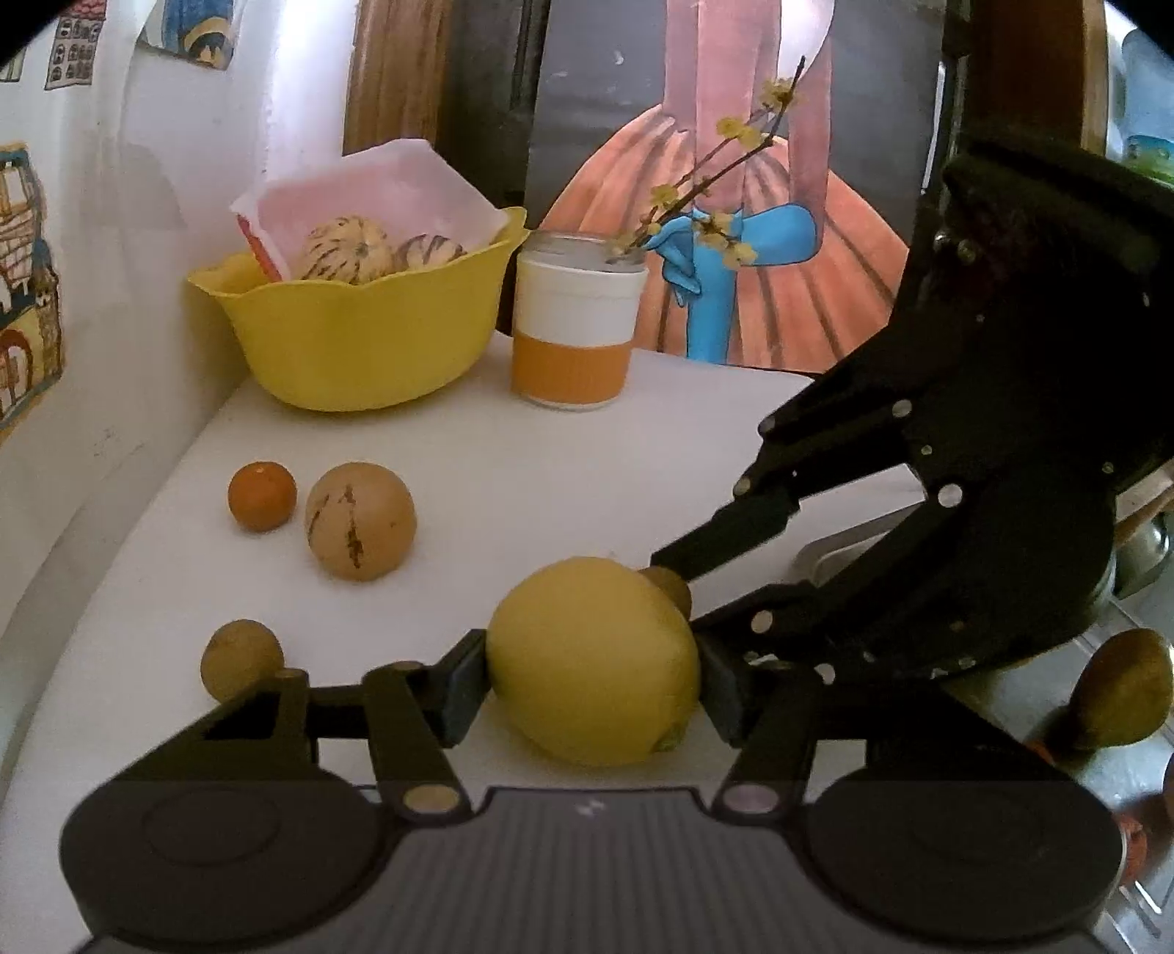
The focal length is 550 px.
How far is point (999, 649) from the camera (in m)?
0.09
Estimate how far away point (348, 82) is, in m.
0.29
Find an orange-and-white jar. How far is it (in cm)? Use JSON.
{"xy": [577, 299], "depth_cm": 29.8}
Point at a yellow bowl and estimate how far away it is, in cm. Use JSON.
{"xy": [323, 346], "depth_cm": 24.2}
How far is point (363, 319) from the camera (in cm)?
23.5
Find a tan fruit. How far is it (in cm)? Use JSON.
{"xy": [242, 654], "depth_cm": 13.4}
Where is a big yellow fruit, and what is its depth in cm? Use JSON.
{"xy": [593, 657], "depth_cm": 12.5}
